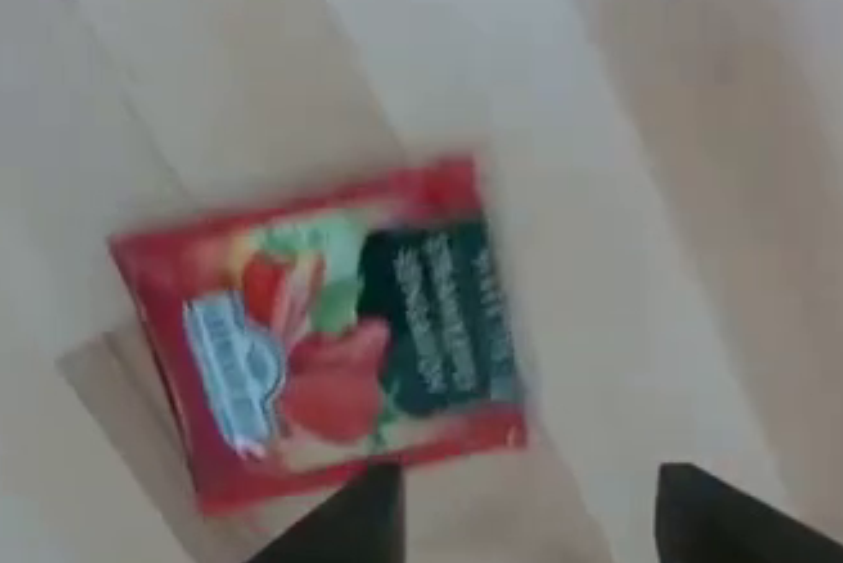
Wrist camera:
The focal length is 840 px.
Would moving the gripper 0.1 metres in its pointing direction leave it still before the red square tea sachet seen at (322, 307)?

No

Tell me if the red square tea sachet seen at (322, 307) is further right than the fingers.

No

